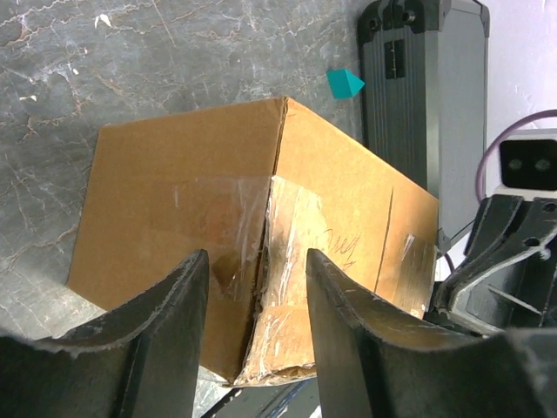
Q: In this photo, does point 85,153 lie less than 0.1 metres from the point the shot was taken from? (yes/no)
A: No
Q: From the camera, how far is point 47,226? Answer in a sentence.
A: Seen from the camera, point 47,226 lies at a depth of 23 centimetres.
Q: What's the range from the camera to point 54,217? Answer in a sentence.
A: Point 54,217 appears at a camera distance of 23 centimetres.
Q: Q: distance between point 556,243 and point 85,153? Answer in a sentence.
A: The 3D distance between point 556,243 and point 85,153 comes to 31 centimetres.
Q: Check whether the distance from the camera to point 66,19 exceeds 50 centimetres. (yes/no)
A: No
